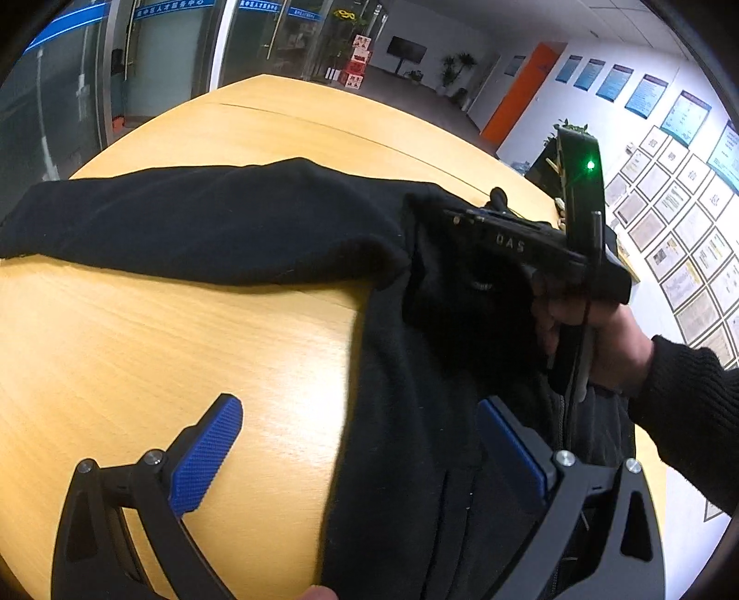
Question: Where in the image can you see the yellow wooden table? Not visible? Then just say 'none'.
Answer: (138, 346)

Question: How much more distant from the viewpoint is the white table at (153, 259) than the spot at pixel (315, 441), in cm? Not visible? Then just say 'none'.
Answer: none

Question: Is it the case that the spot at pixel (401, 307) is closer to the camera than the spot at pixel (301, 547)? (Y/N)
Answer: N

